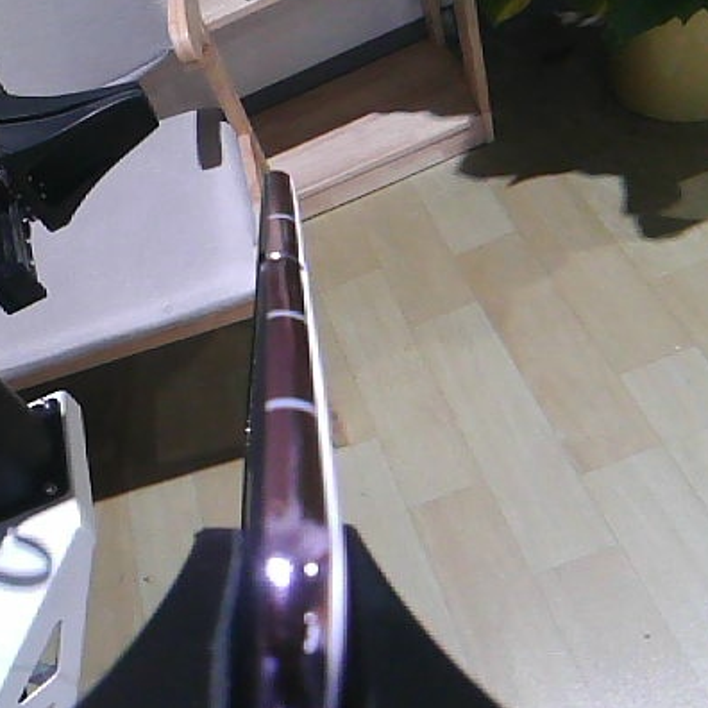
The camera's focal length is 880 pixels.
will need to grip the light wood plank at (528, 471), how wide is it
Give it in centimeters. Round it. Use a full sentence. The real width of the light wood plank at (528, 471) is roughly 12 centimeters.
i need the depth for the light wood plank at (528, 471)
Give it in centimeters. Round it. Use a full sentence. The light wood plank at (528, 471) lies at roughly 131 centimeters from the camera.
